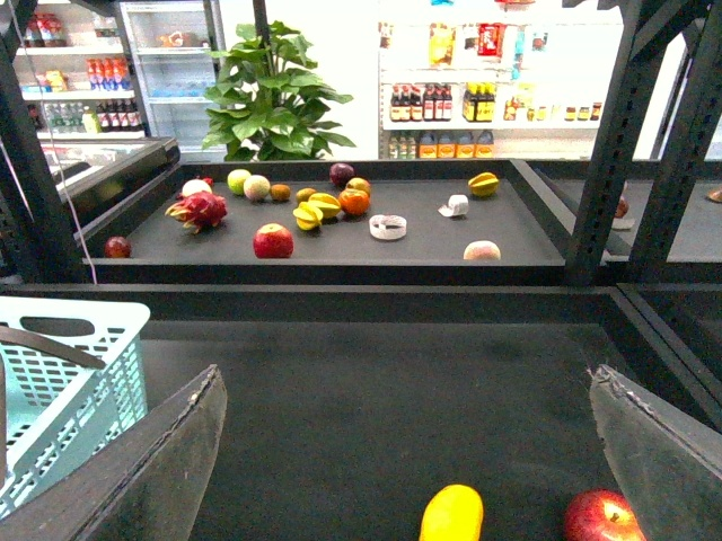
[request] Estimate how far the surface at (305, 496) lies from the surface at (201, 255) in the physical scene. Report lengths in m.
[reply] 0.703
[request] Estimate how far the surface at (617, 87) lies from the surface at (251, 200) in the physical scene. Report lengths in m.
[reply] 1.022
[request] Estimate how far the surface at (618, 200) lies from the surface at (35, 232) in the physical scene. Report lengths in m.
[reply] 1.068
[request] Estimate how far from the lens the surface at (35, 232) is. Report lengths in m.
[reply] 0.861
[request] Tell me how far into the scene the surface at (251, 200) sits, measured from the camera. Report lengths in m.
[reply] 1.382
